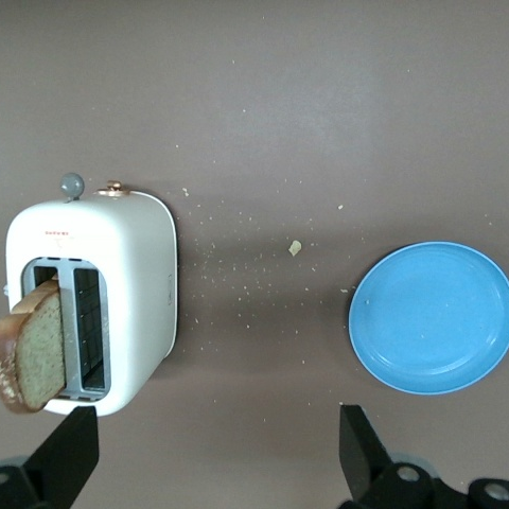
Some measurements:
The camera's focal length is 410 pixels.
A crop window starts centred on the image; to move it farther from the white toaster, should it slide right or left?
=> Right.
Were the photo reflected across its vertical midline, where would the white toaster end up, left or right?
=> Right.
